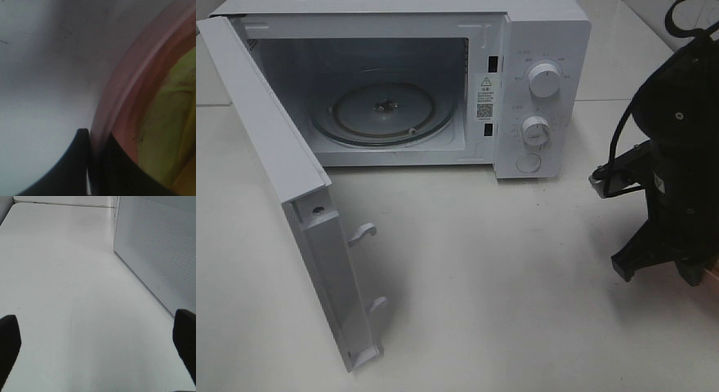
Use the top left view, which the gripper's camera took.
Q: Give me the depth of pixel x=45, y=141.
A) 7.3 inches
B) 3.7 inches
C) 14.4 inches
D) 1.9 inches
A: A
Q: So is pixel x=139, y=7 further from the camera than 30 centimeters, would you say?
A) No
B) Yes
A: A
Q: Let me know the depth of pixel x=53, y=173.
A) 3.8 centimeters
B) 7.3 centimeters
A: B
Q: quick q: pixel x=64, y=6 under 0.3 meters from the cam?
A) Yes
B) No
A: A
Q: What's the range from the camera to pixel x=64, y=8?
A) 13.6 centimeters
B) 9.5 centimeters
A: A
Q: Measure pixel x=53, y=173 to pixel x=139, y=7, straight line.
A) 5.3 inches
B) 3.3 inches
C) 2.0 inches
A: A
